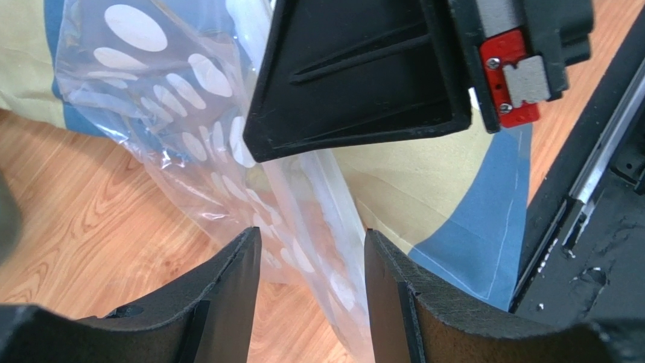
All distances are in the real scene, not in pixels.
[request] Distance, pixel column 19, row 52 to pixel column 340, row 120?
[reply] ~34.1cm
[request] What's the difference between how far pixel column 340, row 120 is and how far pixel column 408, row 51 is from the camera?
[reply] ~2.2cm
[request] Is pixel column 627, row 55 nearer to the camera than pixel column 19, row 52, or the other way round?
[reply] pixel column 19, row 52
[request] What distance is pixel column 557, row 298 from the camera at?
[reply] ~39.6cm
